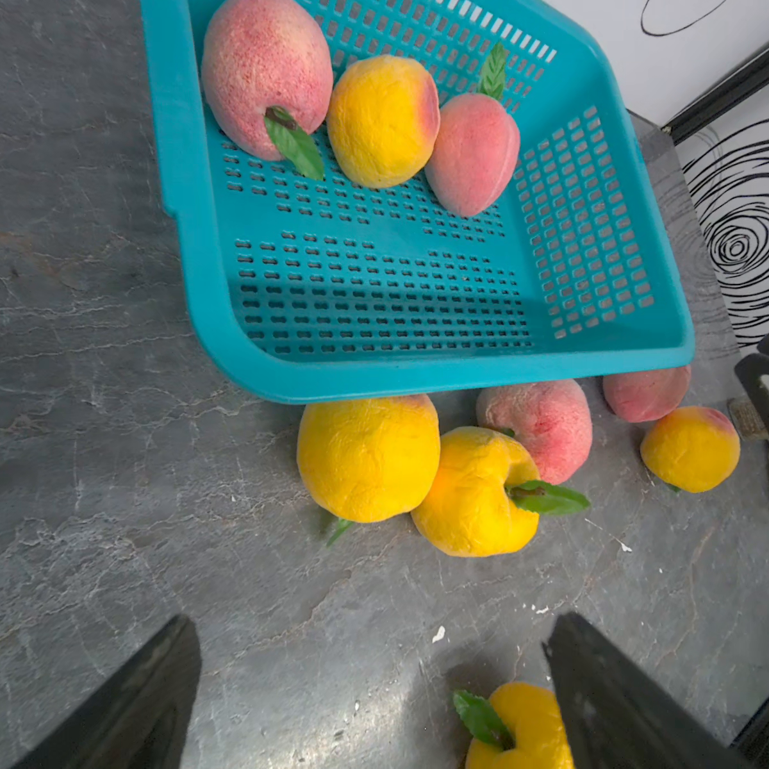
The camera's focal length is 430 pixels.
(1) What is the projected distance from the fingertips to the plain yellow toy peach near (x=384, y=118) along the approach direction? Reply in plain English.
Solution: Only counting the approach direction, the plain yellow toy peach near (x=384, y=118) is forward of the fingertip plane by 0.238 m.
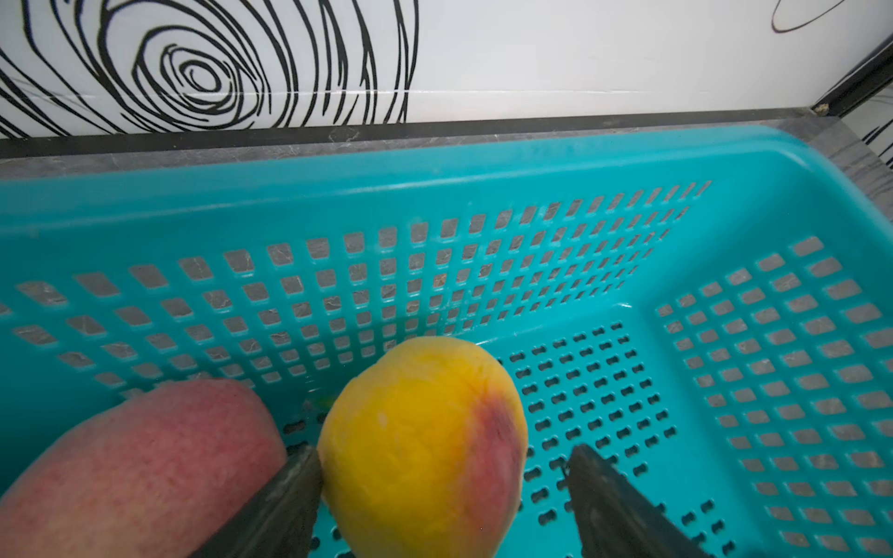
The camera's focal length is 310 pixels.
(2) What is the projected distance from the fingertips to the turquoise basket near (x=668, y=272) along the approach direction? Reply in plain English.
Solution: Only counting the approach direction, the turquoise basket near (x=668, y=272) is forward of the fingertip plane by 0.109 m.
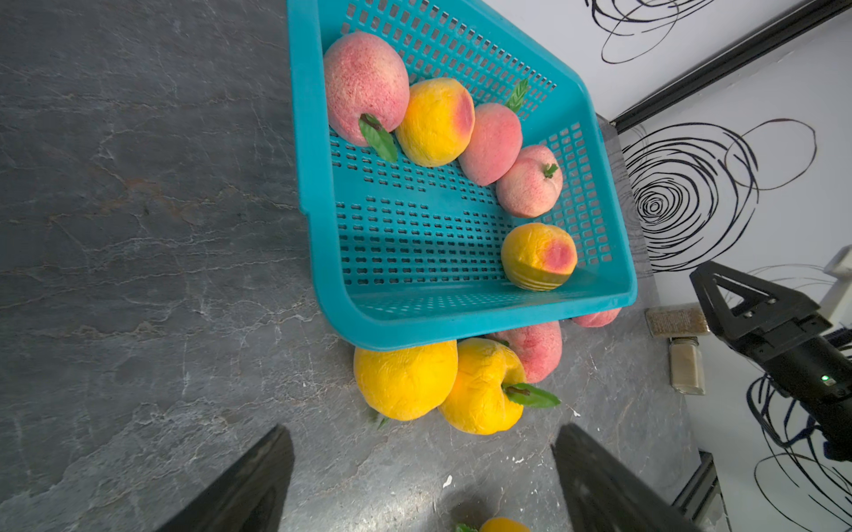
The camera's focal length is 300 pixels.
(3) What is the projected distance from the fingertips to the turquoise basket near (x=409, y=229) along the approach direction? Reply in plain English.
Solution: Only counting the approach direction, the turquoise basket near (x=409, y=229) is forward of the fingertip plane by 0.215 m.
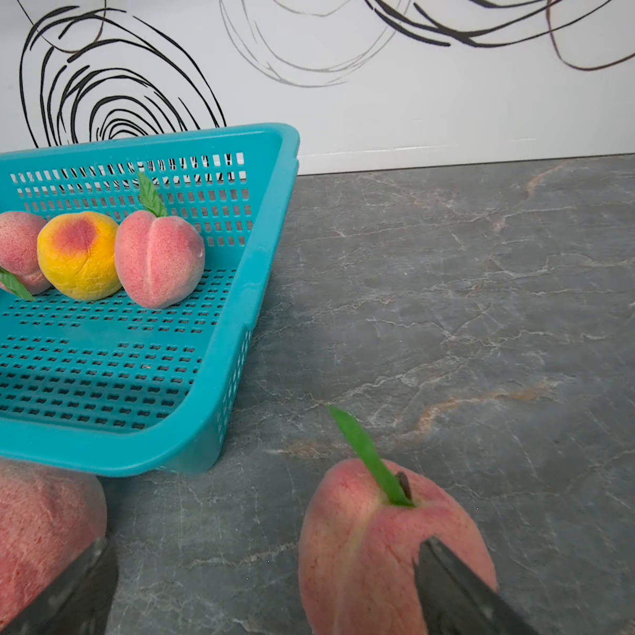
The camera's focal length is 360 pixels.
(4) What is the projected distance from the fingertips to the pink peach near (x=159, y=245) along the approach direction? Reply in plain English.
Solution: Only counting the approach direction, the pink peach near (x=159, y=245) is forward of the fingertip plane by 0.204 m.
